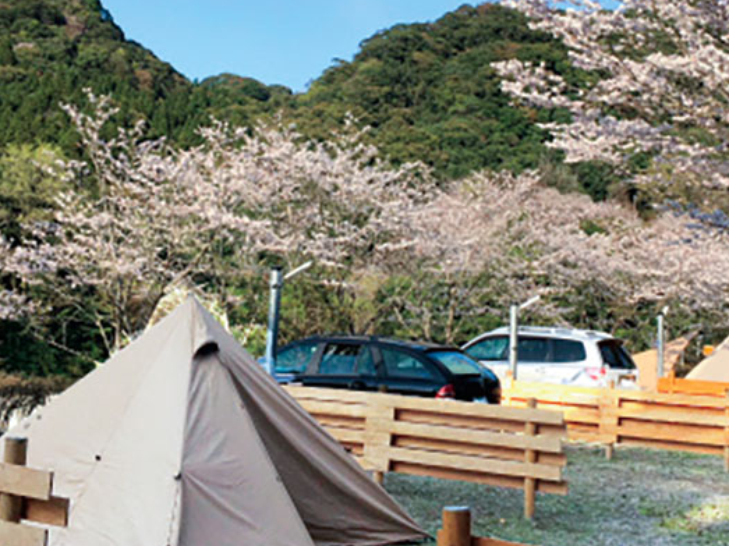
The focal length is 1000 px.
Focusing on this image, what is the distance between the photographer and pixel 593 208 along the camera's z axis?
1450 inches

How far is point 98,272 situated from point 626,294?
16.3m

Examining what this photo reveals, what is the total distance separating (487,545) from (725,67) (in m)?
11.7

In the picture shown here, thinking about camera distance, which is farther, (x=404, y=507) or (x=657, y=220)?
(x=657, y=220)

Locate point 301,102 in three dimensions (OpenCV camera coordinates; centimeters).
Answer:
(-271, -741, 4350)

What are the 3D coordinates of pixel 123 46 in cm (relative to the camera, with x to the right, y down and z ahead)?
(-1200, -1128, 5014)

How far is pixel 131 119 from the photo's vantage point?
116 ft

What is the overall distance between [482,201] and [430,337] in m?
6.54

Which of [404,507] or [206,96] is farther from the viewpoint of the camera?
[206,96]

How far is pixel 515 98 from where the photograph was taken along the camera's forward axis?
598 inches

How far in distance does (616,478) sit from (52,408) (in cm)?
637

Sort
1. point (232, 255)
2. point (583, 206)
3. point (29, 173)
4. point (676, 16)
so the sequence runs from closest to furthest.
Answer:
point (676, 16) < point (232, 255) < point (29, 173) < point (583, 206)

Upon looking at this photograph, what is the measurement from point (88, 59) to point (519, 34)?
22299 millimetres

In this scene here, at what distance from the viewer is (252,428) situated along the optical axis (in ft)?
21.2

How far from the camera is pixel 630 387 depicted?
15.3 m

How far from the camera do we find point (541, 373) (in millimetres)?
15490

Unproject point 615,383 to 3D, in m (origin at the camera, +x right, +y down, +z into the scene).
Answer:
(3.71, 1.64, 14.71)

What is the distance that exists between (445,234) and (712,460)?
14.4m

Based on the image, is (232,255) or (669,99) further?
(232,255)

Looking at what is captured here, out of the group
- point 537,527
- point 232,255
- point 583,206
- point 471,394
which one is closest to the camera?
point 537,527

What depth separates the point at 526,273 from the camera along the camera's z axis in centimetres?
2862

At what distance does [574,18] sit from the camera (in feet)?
47.1

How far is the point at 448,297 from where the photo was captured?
26.9 meters
